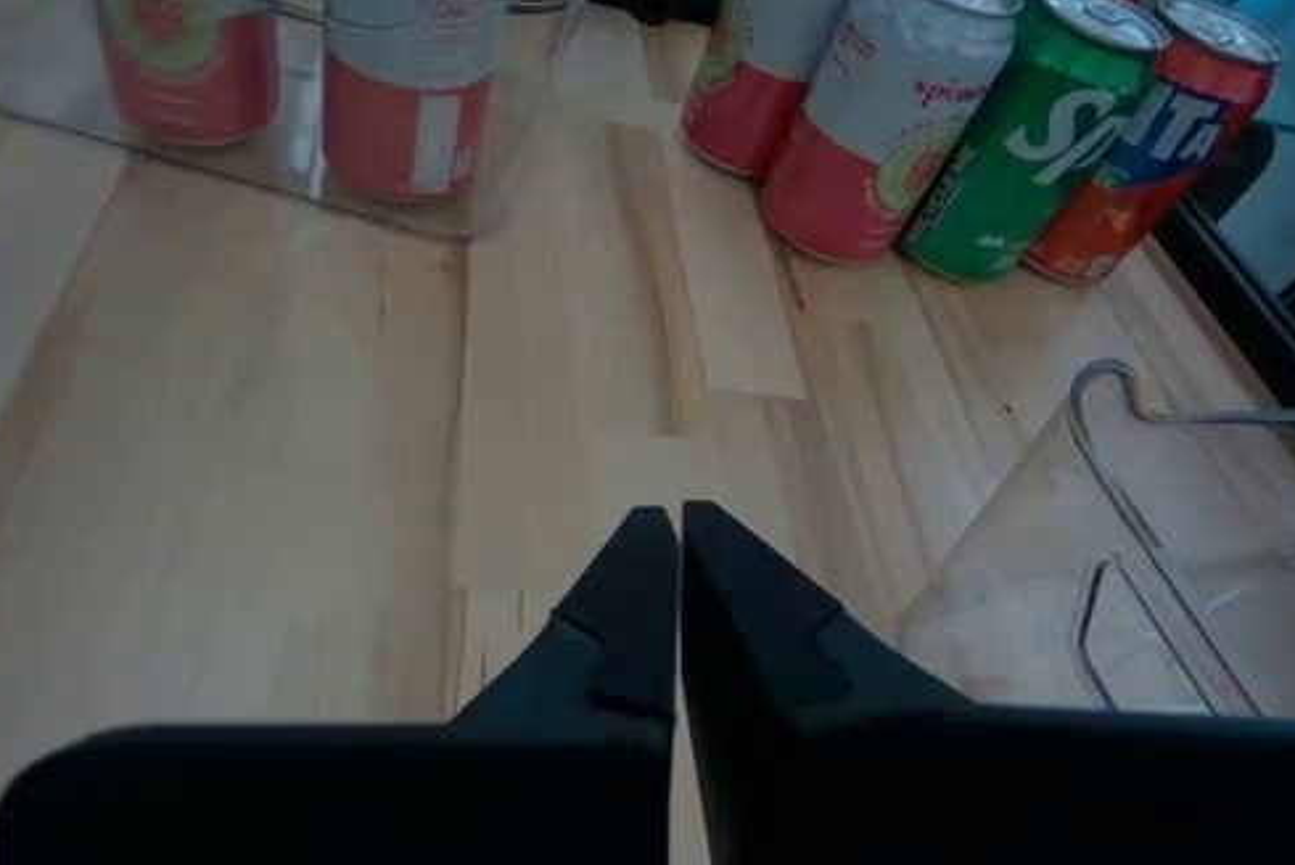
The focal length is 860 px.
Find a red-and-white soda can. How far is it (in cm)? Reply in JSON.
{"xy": [923, 41], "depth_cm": 31.6}
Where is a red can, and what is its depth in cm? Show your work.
Location: (183, 30)
Edges: (101, 31), (272, 23)
Size in pixels = √((272 − 101)² + (31 − 23)²) = 171 px
True size ≈ 6.1 cm
Depth = focal length × true size / size in pixels = 860 × 6.1 / 171 = 30.7 cm
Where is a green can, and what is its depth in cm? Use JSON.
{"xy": [1076, 80], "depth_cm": 33.0}
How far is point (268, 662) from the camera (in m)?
0.227
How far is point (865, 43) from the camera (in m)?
0.329
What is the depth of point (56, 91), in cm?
35.4
